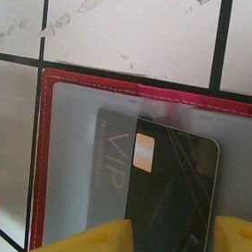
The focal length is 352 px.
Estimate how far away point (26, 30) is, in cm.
17.8
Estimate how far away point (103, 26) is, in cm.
14.0
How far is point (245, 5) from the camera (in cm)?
10.1
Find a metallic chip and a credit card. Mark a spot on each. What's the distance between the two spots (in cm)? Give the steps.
Metallic chip: pixel (143, 154), depth ≈ 12.2 cm
Credit card: pixel (169, 193), depth ≈ 11.4 cm
Difference in the image plane ≈ 1.5 cm
Depth difference = 12.2 - 11.4 = 0.8 cm
Total distance = √(difference in the image plane² + depth difference²) = √(1.5² + 0.8²) = 1.7 cm
